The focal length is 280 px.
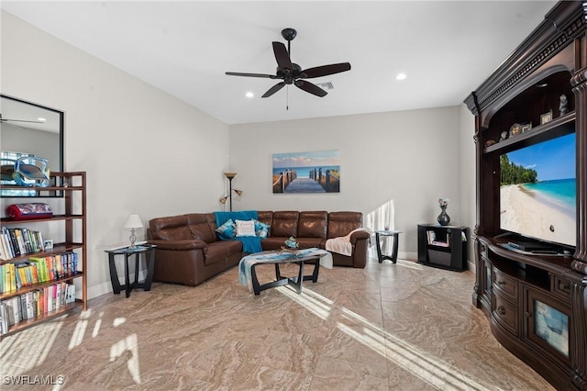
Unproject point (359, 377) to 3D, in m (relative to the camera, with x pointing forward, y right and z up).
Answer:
(1.86, 0.45, -1.23)

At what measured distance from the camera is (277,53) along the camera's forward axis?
262 cm

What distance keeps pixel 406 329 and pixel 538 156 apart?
1906 millimetres

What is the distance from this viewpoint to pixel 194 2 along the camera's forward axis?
7.95 ft

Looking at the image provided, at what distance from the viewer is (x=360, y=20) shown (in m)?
2.67

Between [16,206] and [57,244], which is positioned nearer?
[16,206]

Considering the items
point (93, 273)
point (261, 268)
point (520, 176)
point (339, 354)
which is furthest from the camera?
point (261, 268)

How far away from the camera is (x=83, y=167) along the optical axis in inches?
129

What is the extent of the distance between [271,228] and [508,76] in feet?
14.8

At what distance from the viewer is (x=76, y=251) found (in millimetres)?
3213

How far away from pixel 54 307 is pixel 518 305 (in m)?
4.15

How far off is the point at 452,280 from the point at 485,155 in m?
1.94

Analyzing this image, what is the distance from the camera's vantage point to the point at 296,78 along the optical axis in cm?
305

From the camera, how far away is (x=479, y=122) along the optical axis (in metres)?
3.04

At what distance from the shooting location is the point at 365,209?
18.7ft

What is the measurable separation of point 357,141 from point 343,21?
10.6 feet

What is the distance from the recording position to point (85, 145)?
10.9 ft

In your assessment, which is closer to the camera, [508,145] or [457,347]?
[457,347]

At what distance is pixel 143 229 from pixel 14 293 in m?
1.86

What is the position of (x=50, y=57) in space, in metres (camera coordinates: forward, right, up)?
(2.96, -2.60, 1.48)

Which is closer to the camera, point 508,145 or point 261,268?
point 508,145

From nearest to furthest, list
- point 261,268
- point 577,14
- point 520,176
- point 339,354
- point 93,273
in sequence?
point 577,14 → point 339,354 → point 520,176 → point 93,273 → point 261,268

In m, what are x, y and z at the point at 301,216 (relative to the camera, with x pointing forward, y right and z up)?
(5.79, 0.16, -0.43)
